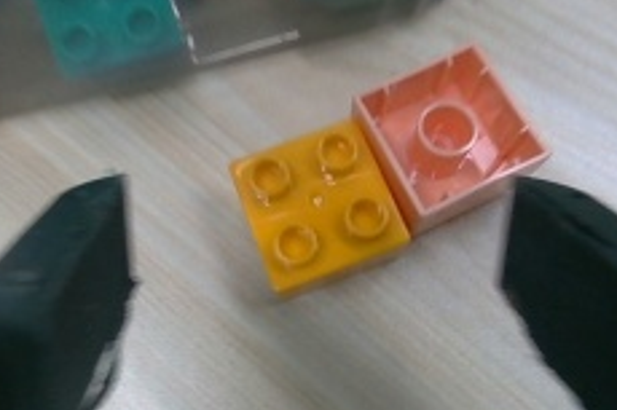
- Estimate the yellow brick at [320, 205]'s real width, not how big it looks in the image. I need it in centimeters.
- 3.1 cm
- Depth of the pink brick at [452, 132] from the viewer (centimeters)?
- 13.2 cm
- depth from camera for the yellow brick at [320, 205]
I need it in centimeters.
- 12.9 cm
